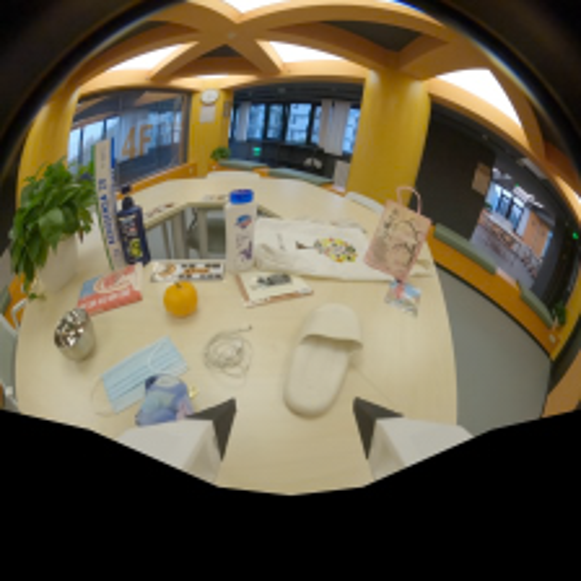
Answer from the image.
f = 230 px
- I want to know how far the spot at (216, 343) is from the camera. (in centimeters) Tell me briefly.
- 39 cm from the camera.
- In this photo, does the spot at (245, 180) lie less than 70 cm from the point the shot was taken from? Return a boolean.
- False
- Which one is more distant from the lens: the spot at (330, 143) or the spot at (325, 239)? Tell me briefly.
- The spot at (330, 143) sits farther back.
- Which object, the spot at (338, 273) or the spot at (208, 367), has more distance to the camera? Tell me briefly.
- I think the spot at (338, 273).
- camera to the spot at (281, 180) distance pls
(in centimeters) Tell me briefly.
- 145 cm, roughly.
